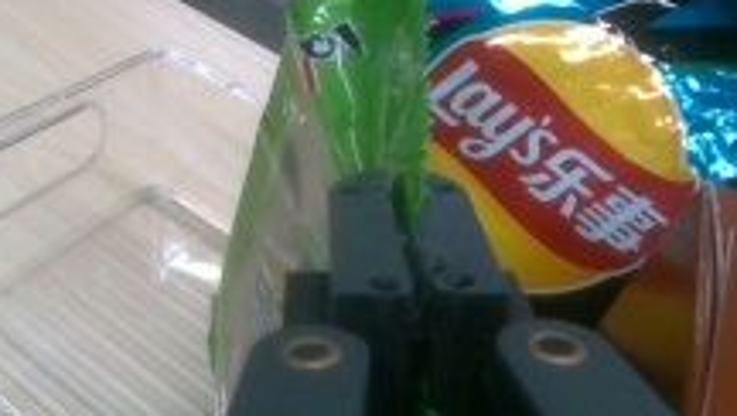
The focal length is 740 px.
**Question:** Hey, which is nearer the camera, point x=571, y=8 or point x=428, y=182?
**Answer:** point x=428, y=182

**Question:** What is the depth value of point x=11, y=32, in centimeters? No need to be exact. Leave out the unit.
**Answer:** 41

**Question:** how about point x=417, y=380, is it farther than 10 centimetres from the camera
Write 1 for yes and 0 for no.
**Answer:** 0

